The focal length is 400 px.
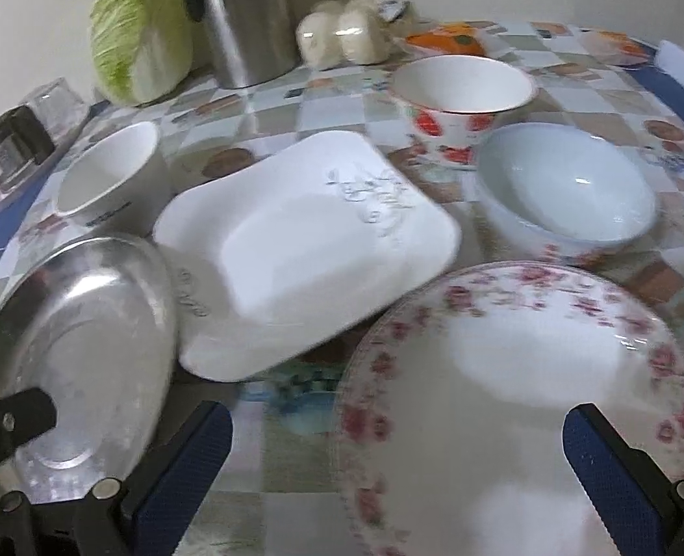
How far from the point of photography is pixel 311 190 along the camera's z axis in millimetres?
292

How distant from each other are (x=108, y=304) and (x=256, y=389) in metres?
0.153

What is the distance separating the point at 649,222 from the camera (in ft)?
0.543

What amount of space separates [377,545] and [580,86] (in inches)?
18.67

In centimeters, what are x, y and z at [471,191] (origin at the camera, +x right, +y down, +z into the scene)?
(9.3, -6.4, 27.5)

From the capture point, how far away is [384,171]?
0.876 feet

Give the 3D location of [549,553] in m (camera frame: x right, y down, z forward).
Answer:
(0.085, 0.120, 0.125)

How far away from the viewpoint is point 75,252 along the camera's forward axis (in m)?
0.275

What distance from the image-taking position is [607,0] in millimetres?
438

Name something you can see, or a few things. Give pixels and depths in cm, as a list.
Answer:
- napa cabbage (139, 30): 40.1 cm
- plain white bowl (104, 173): 33.2 cm
- pale blue bowl (566, 190): 23.5 cm
- square white dish (308, 245): 26.0 cm
- strawberry-patterned bowl (462, 102): 32.4 cm

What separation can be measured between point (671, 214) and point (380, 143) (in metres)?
0.252

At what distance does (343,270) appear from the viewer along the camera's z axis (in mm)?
242

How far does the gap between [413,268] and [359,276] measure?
37 millimetres

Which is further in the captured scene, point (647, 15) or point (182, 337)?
point (647, 15)

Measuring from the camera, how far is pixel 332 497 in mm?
167

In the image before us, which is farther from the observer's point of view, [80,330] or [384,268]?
[80,330]

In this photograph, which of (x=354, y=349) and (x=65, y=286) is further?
(x=65, y=286)

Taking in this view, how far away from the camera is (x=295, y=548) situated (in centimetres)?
15.3
